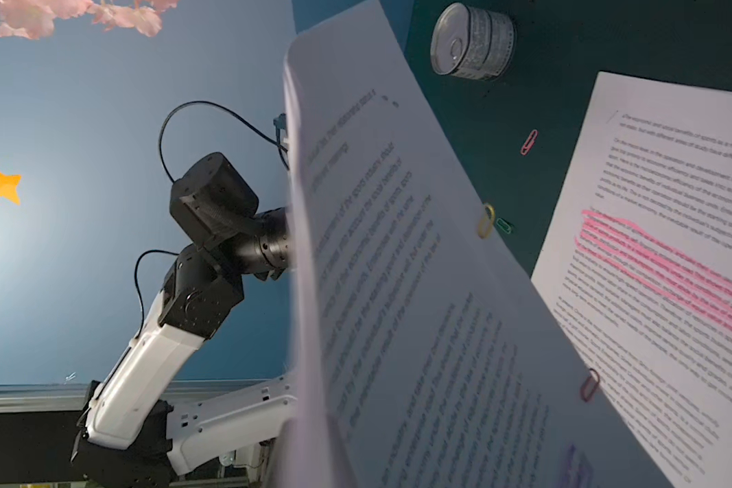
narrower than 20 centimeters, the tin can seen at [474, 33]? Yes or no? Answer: yes
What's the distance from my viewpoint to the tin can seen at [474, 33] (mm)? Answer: 507 millimeters
